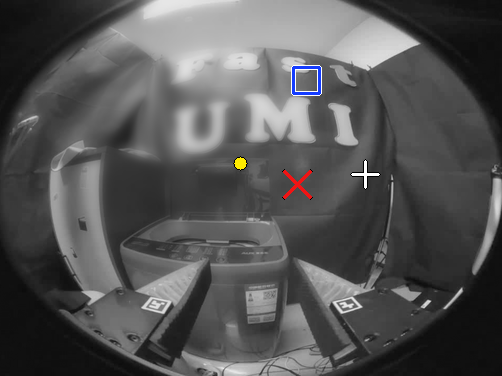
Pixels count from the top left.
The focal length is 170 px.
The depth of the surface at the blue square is 744 millimeters.
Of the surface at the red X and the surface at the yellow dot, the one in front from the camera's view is the surface at the yellow dot.
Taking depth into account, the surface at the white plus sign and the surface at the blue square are 684 millimeters apart.
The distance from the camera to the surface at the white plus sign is 746 millimeters.
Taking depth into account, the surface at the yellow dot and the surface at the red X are 328 millimeters apart.
